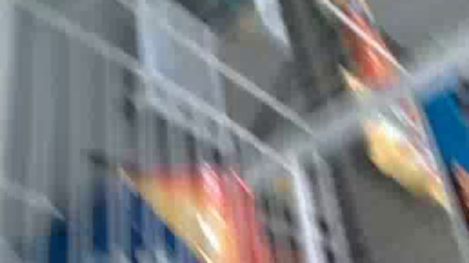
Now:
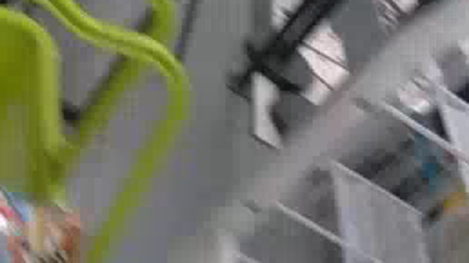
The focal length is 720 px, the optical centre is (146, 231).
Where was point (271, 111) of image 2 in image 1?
out of view
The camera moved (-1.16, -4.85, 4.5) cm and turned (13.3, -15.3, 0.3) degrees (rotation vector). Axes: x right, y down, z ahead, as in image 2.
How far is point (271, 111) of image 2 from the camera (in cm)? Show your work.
Match in image 1: out of view, so can't triangulate
Estimated depth ≈ 237.1 cm
